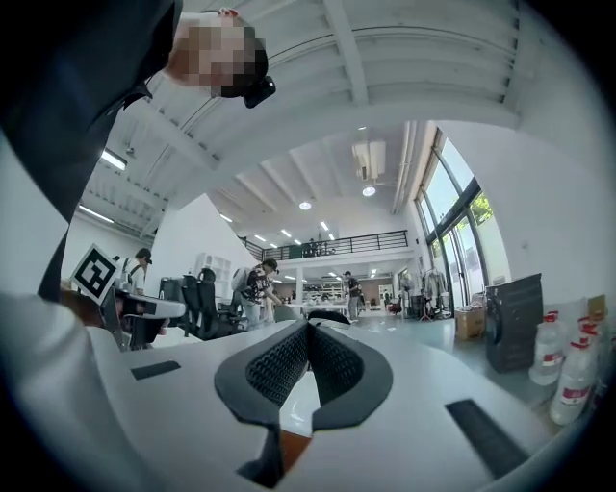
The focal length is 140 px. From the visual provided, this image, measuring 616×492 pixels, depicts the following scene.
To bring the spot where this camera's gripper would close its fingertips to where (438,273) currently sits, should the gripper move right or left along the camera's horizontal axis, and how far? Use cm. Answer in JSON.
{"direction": "right", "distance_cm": 369.0}

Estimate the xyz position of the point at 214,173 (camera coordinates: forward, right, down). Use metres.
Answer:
(1.569, -1.221, -0.950)

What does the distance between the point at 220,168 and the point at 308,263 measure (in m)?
5.367

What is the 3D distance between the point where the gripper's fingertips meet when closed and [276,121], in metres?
1.751

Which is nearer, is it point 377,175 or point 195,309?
point 195,309

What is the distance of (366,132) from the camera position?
3.484 meters

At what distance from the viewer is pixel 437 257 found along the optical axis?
3.763 meters

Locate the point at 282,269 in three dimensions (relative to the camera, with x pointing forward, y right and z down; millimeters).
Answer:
(6866, -1263, 1090)

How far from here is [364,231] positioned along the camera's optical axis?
637.7 centimetres

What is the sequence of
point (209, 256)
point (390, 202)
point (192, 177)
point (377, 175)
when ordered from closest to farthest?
point (192, 177)
point (209, 256)
point (377, 175)
point (390, 202)

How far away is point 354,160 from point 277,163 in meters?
2.894

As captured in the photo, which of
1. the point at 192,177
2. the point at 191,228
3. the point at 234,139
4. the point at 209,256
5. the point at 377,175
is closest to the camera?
the point at 234,139

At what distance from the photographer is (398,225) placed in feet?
19.319

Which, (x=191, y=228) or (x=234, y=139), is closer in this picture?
(x=234, y=139)

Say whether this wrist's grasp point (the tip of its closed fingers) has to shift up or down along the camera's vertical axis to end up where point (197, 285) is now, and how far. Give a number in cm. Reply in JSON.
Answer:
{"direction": "down", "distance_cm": 40.2}

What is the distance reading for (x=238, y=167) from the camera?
149.1 cm

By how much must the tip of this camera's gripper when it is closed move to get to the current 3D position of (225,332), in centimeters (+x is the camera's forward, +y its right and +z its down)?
(122.0, -89.7, 87.5)

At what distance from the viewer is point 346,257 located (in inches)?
239.01

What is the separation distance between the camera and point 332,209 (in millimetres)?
6973

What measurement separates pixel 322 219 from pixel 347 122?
597.5 centimetres

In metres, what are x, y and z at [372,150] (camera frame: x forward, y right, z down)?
(3.851, 2.004, -3.027)

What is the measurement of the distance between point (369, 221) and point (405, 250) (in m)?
2.066

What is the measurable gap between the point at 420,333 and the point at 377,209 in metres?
5.483

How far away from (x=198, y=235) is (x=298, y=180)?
14.967 feet

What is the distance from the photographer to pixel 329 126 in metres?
1.080

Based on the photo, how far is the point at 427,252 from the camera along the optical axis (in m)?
4.255

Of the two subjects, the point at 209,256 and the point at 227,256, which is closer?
the point at 209,256
